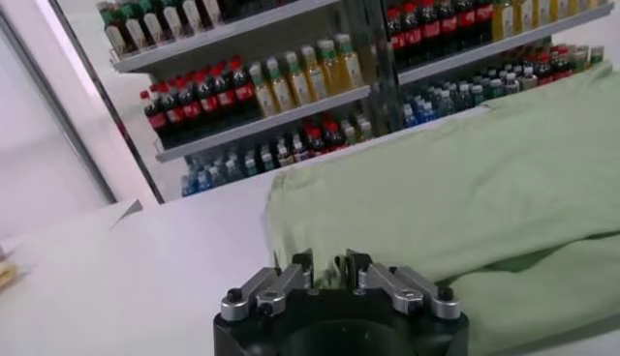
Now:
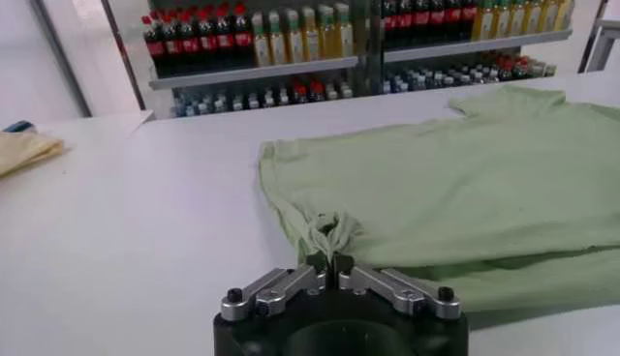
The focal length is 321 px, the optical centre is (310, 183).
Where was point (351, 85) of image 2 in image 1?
[368, 117]
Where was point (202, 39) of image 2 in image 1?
[202, 101]
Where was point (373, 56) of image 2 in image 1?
[386, 81]
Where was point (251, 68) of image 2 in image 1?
[258, 120]
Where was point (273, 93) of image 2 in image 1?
[286, 141]
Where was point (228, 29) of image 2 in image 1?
[227, 86]
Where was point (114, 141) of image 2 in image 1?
[79, 254]
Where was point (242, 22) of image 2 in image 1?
[240, 76]
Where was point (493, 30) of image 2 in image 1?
[517, 24]
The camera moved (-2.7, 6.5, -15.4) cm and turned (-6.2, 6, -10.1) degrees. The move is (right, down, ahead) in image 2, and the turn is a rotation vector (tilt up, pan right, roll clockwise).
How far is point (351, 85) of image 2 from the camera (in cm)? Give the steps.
In image 1: (368, 117)
Lens distortion: small
With the camera's turn undone = (368, 117) rotated by (6.2, -6, 10.1) degrees = (349, 90)
Disparity in y = 90 - 85 = 5 px, too small to triangulate
Depth: about 153.4 cm
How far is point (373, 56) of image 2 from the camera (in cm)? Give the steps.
In image 1: (386, 81)
Lens distortion: small
With the camera's turn undone = (386, 81) rotated by (6.2, -6, 10.1) degrees = (374, 57)
Disparity in x = 374 - 373 = 1 px, too small to triangulate
Depth: about 129.0 cm
